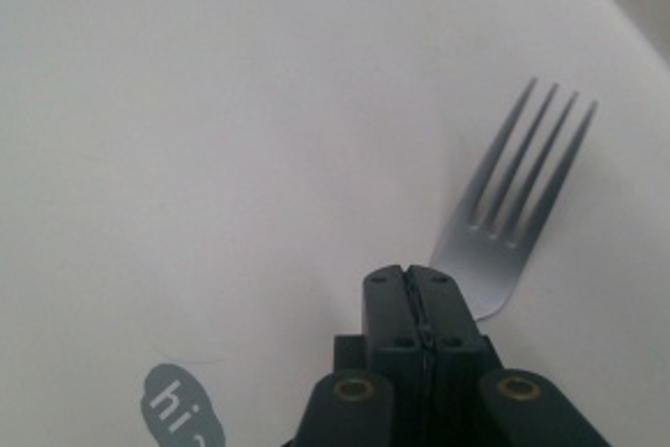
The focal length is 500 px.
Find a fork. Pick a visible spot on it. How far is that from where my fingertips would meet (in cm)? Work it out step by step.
Where the fingertips would meet: pixel (400, 305), depth: about 11.2 cm
Fork: pixel (484, 247), depth: about 14.3 cm
Forward = object depth - fingertip depth = 14.3 - 11.2 = 3.1 cm
Right of the fingertips: about 2.7 cm
Down from the fingertips: about -1.5 cm
Distance = sqrt(forward^2 + right^2 + down^2) = sqrt(3.1^2 + 2.7^2 + (-1.5)^2) = 4.4 cm
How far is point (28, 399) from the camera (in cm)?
14.2
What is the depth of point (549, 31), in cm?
15.3
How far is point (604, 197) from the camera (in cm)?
14.4
